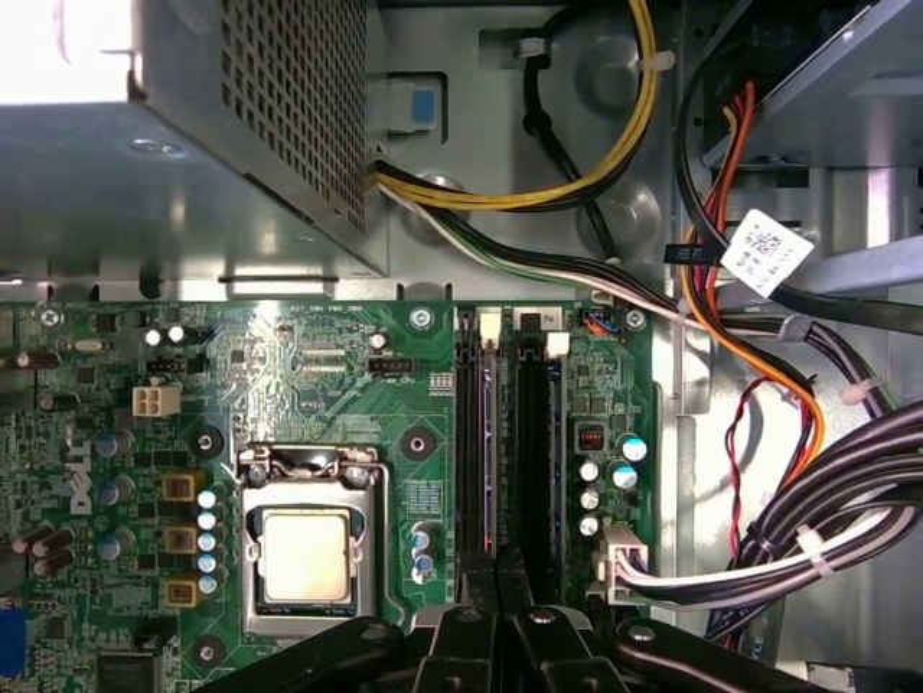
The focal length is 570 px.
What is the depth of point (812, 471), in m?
0.136
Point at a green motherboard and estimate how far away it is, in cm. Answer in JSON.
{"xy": [136, 404], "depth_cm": 19.0}
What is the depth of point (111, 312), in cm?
20.2
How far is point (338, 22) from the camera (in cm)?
13.7
